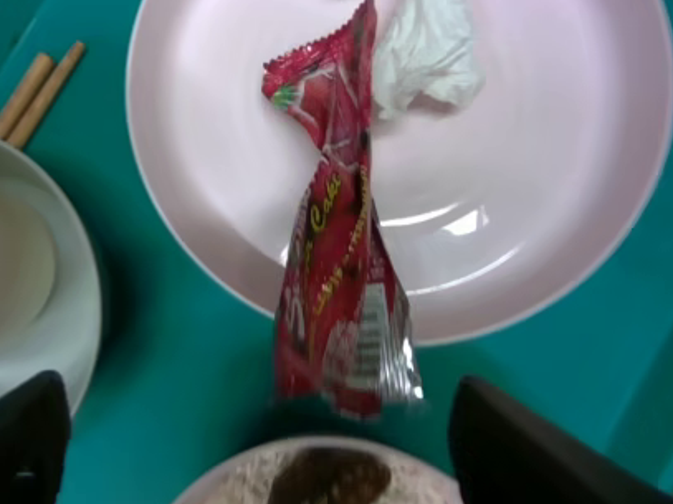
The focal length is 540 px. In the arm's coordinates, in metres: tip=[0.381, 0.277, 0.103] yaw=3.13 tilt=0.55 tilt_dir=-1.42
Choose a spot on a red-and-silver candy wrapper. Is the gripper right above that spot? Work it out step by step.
Red-and-silver candy wrapper: pixel (344, 326)
Spot straight below the gripper: (274, 358)
Offset right in the image ≈ 0.019 m
Offset up in the image ≈ 0.008 m
Image right, in the arm's axes = (cos(yaw), sin(yaw)) = (cos(3.13), sin(3.13)) = (-1.000, 0.012)
Image up, in the arm's axes = (-sin(yaw), cos(yaw)) = (-0.012, -1.000)
Move = offset right × image right + offset up × image up = 0.019 × (-1.000, 0.012) + 0.008 × (-0.012, -1.000) = (-0.019, -0.008) m
Goal = tip + move = (0.381, 0.277) + (-0.019, -0.008) = (0.362, 0.269) m
Distance to move = √((-0.019)² + (-0.008)²) = 0.021 m
Lined up (within 0.02 m)? 0.021 ≥ 0.02, so no
